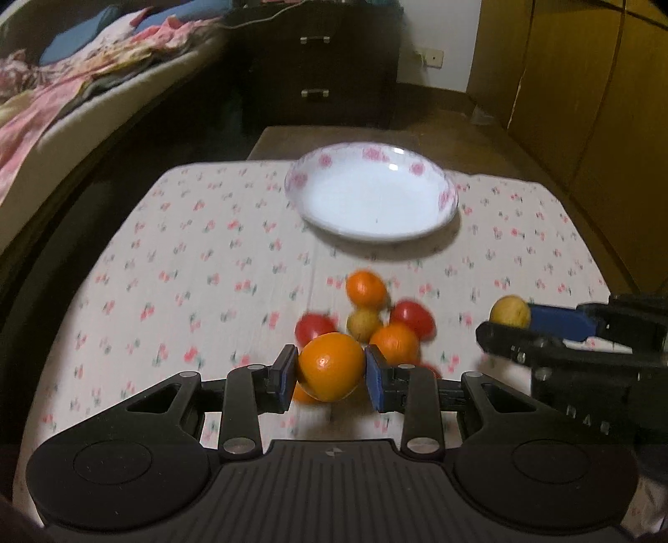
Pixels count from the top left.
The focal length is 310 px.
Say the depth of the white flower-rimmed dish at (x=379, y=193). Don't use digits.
Thirty-five centimetres.

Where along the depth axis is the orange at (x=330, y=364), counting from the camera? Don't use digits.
Thirteen centimetres.

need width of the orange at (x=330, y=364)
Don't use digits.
Three centimetres.

